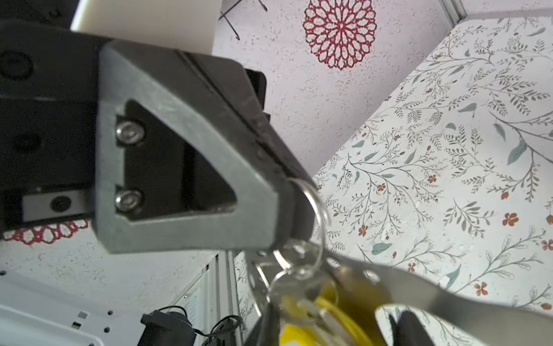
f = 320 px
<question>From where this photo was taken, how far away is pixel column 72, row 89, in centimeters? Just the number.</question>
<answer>11.1</answer>
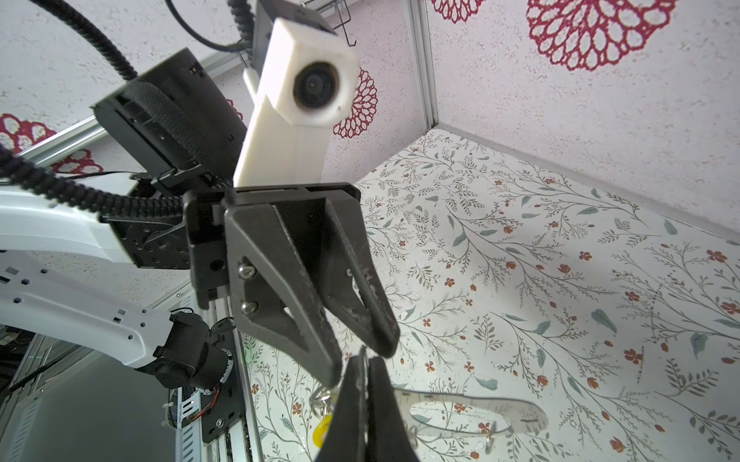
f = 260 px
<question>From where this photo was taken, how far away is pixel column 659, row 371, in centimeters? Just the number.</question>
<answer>30.2</answer>
